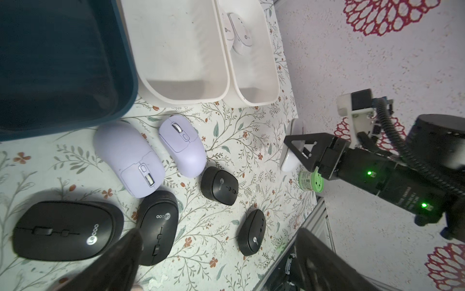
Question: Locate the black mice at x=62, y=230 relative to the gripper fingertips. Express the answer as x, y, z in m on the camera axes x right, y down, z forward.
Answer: (-0.171, 0.037, 0.078)

